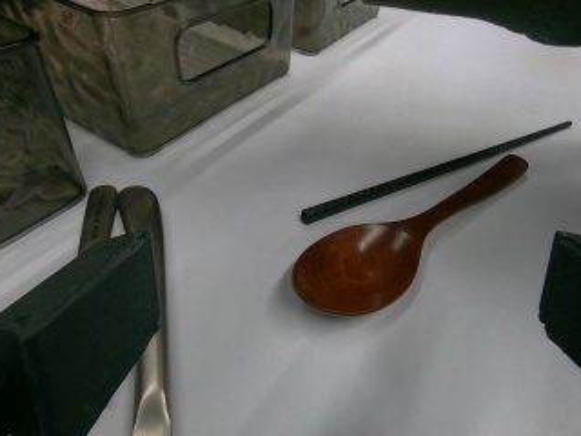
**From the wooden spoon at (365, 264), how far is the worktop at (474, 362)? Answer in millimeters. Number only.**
58

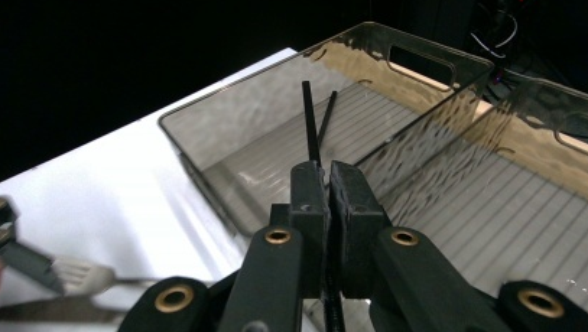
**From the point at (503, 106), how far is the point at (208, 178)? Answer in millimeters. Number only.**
269

